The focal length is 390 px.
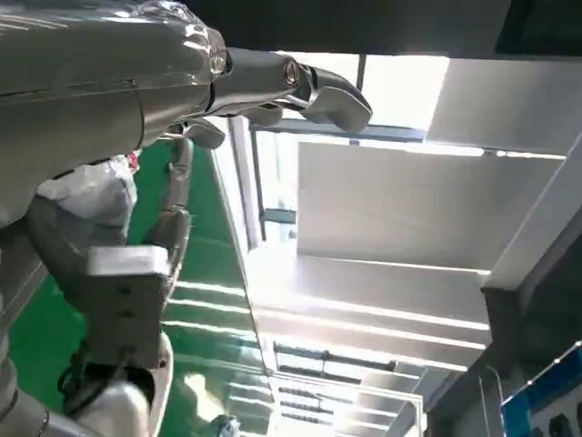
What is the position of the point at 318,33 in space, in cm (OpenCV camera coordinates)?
(2.6, -17.6, 37.1)

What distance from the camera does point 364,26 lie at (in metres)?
0.362

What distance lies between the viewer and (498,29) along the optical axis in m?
0.343

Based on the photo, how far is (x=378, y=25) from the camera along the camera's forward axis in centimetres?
35.9

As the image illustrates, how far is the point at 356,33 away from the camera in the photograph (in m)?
0.367

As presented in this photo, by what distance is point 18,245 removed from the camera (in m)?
0.348

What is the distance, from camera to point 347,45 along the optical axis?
0.380 m

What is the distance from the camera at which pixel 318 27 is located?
368mm

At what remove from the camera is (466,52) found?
36.4 cm

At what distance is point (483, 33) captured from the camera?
34.8 centimetres
